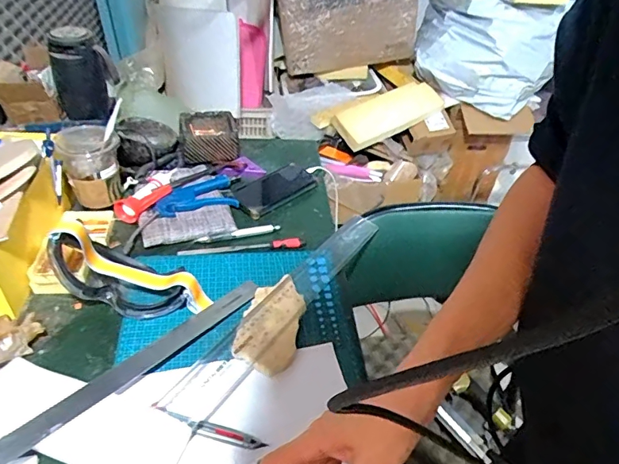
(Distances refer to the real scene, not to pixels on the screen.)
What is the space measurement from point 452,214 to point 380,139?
30.60 inches

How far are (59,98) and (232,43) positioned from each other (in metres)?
0.878

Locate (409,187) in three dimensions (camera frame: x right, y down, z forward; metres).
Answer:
(0.352, -0.157, 1.618)

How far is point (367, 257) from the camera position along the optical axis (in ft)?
2.740

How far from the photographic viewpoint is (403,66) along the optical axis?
185.6 centimetres

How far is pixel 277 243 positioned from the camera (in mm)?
744

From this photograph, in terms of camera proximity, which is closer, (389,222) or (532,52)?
(389,222)

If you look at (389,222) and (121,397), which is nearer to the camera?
(121,397)

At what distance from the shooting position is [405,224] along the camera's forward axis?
2.788ft

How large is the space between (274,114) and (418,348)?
140.5 centimetres

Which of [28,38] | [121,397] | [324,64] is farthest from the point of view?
[324,64]

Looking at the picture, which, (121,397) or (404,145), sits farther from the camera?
(404,145)

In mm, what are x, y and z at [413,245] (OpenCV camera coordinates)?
(194, 26, 859)

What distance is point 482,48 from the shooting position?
154.0 centimetres

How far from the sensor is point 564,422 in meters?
0.319

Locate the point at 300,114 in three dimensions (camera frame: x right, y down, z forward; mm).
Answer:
(-32, -419, 1644)

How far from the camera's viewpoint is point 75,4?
125.2 cm

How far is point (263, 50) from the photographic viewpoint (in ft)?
6.116

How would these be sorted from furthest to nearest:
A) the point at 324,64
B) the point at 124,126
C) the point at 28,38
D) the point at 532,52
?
the point at 324,64 > the point at 532,52 > the point at 28,38 > the point at 124,126

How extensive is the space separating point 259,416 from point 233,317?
0.452 ft

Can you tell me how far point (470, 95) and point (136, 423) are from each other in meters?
1.577

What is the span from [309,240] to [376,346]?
1.197ft

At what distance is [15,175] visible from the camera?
0.570 metres
